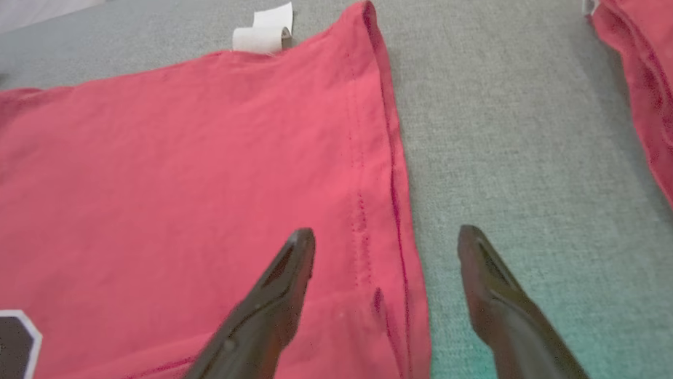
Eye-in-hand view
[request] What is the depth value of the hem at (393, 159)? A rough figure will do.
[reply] 15 cm
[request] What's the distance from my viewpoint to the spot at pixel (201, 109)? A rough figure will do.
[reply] 19 cm
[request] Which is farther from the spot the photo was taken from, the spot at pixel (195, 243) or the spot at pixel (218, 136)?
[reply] the spot at pixel (218, 136)
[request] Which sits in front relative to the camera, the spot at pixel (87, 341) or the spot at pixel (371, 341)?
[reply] the spot at pixel (371, 341)
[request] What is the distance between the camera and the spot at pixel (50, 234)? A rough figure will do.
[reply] 17 cm
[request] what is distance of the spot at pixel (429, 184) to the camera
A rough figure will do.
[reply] 14 cm
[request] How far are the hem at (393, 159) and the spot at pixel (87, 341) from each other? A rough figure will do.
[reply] 13 cm
